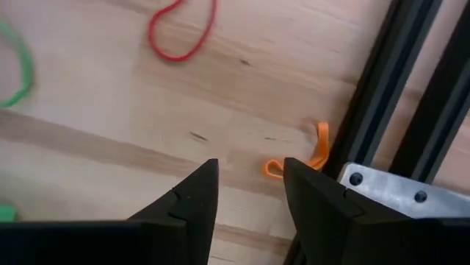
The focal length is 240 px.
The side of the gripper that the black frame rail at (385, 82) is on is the right.
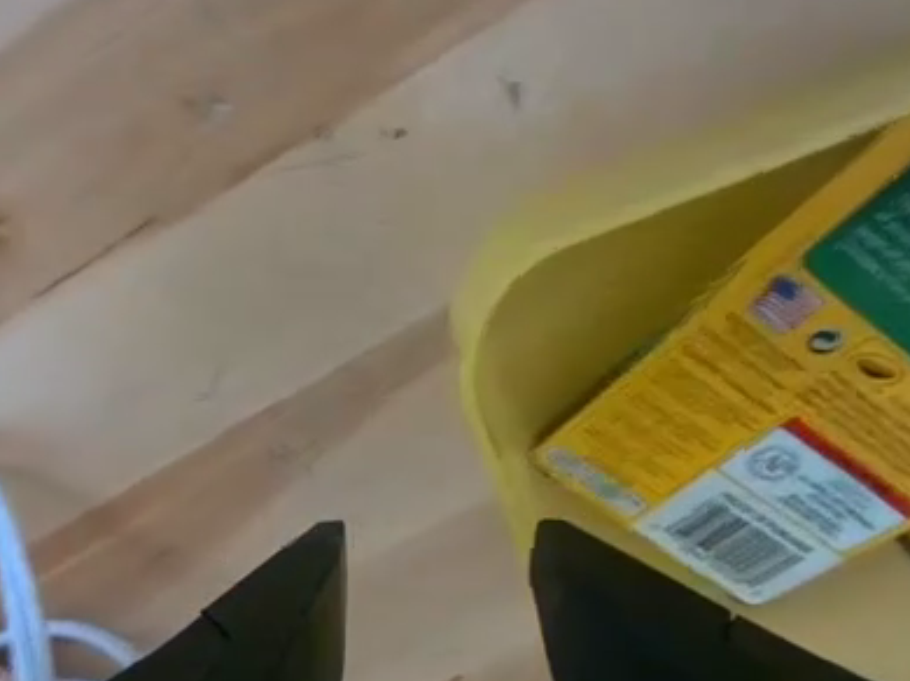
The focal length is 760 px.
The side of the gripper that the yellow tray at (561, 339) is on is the right.
